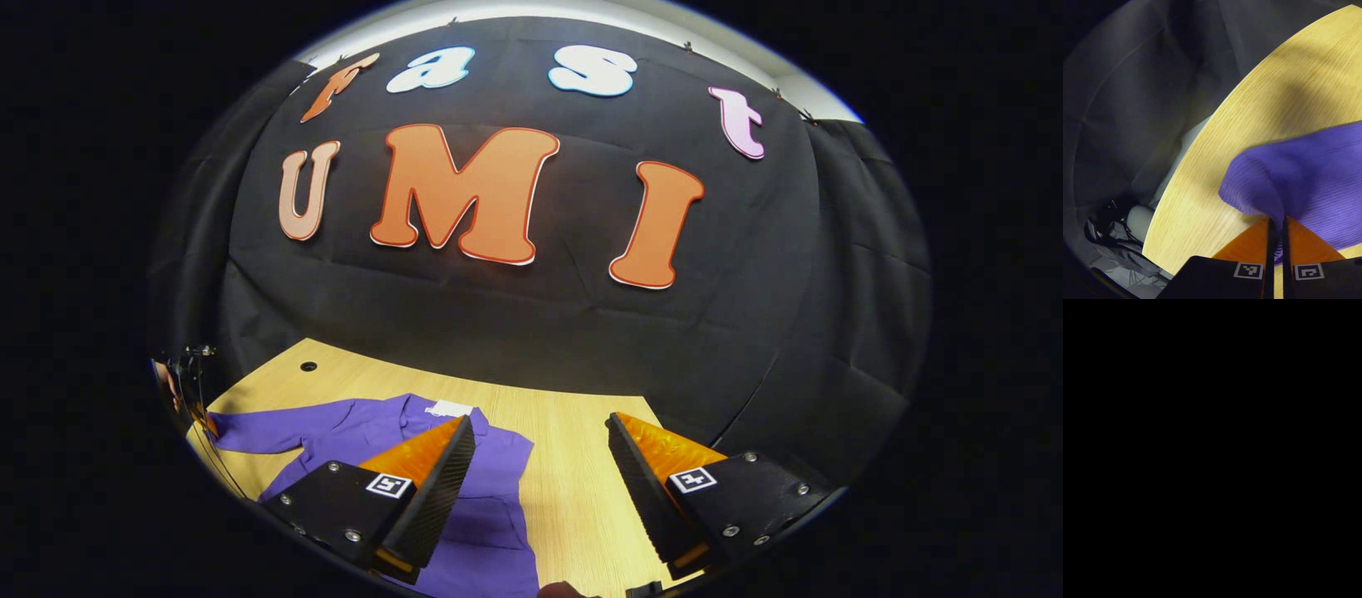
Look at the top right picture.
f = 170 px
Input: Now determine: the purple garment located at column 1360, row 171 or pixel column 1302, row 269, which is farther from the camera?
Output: I'd go with the purple garment located at column 1360, row 171.
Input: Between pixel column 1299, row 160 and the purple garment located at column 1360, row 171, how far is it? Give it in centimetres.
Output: About 6.3 centimetres, straight-line.
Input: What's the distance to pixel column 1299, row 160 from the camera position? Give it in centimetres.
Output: 12.2 centimetres.
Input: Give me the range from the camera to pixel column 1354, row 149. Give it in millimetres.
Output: It's 105 millimetres away.
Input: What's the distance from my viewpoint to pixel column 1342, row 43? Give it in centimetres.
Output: 11.8 centimetres.
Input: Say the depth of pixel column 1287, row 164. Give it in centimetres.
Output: Estimated at 12.5 centimetres.
